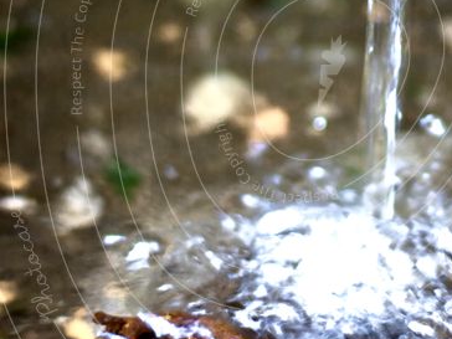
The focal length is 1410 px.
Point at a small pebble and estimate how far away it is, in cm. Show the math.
Location: (216, 101)
Edges: (184, 114), (250, 87)
Size in the image = sqrt((250 - 184)**2 + (114 - 87)**2) = 71 px
Real size ~ 2.7 cm
Distance from the camera = focal length * real size / size in the image = 1410 * 2.7 / 71 = 53.6 cm
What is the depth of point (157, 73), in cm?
54.2
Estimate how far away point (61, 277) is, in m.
0.465
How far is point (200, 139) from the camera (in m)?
0.519
